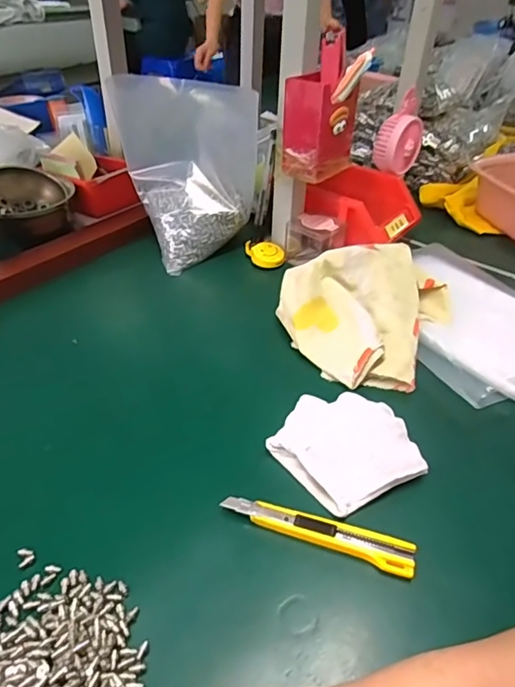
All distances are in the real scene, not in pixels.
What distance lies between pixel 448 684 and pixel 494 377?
0.309 metres

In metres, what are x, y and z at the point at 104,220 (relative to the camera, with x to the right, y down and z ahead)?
(-0.217, -0.174, 0.699)

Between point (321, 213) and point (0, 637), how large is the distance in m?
0.540

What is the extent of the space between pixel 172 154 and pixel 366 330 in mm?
336

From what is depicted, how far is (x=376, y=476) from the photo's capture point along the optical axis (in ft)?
1.234

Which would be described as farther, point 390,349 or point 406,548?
point 390,349

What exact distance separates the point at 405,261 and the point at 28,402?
0.425 m

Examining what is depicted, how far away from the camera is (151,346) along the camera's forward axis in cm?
58.5

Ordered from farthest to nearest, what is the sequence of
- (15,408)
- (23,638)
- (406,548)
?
(15,408) → (406,548) → (23,638)

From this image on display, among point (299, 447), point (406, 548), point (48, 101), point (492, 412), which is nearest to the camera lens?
point (406, 548)

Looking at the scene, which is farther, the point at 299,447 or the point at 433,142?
the point at 433,142

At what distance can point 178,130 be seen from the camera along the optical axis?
59.2 cm

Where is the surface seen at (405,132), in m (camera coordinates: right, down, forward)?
(0.202, -0.289, 0.678)

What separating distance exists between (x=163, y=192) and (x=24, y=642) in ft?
1.680

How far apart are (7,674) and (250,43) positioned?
3.201ft

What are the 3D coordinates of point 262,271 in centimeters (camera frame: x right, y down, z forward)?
(0.6, -9.3, 63.7)

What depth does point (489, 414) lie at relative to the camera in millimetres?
447

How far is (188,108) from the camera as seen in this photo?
56.6 centimetres

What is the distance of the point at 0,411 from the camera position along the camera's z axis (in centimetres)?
49.2

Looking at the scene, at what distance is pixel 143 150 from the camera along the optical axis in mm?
633

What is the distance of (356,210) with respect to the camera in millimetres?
617

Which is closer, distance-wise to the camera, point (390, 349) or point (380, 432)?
point (380, 432)

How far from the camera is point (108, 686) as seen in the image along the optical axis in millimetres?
272
